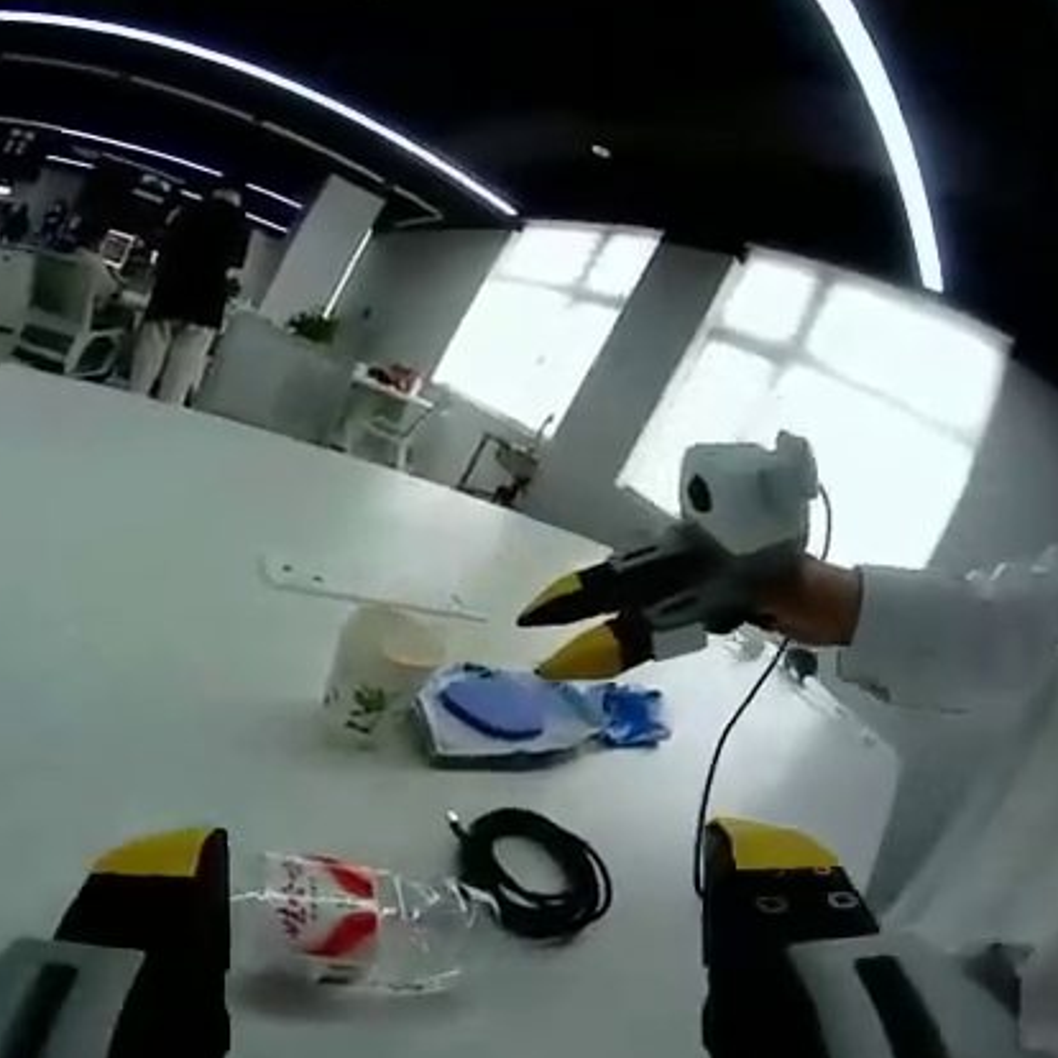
Prompt: If the robot turns its camera a little to the left, does the plastic bottle @ (315, 918) move toward the middle of the view?
Response: yes

Prompt: First claim: the plastic bottle @ (315, 918) is closer to the camera than the paper cup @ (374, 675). Second claim: the paper cup is closer to the camera than the plastic bottle @ (315, 918). Which should be rejected, the first claim or the second claim?
Response: the second claim

Prompt: Would the plastic bottle @ (315, 918) be in the half of this photo touching the neighbouring image if the neighbour went on the right?
Response: no

Prompt: Suppose the lens is sharp at the distance of the paper cup. Is the plastic bottle @ (315, 918) blurry from being behind the focus or in front of the focus?
Response: in front of the focus

